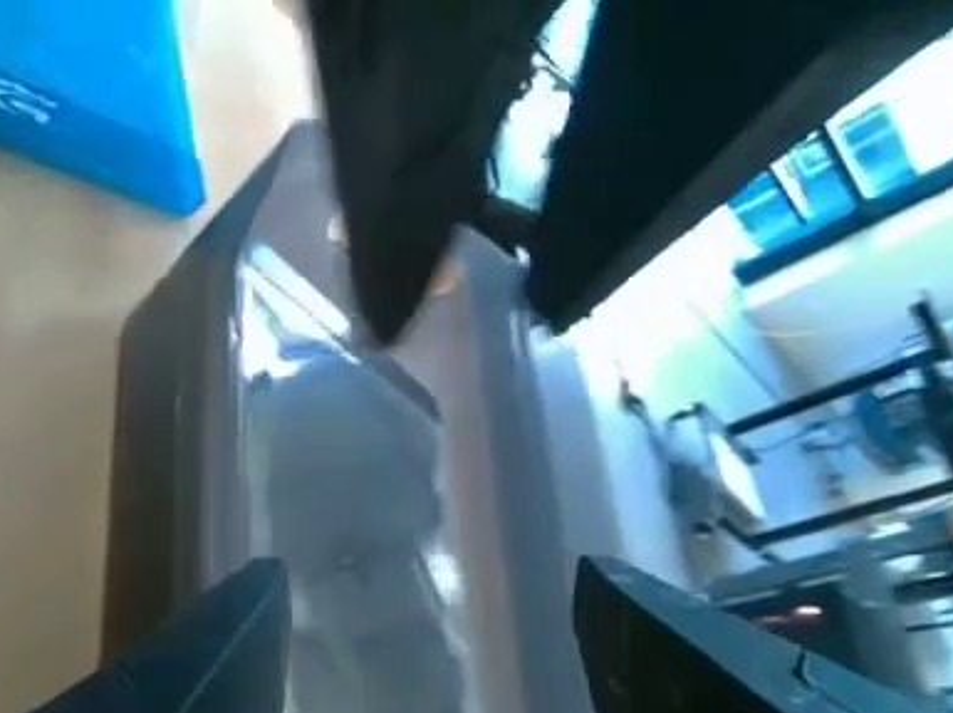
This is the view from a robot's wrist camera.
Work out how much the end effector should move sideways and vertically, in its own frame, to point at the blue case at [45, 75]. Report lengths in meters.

Left 0.105 m, then up 0.077 m

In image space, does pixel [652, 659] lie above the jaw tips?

No

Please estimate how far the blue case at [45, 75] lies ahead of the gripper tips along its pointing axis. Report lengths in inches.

6.6 in

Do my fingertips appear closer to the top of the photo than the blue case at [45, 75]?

No

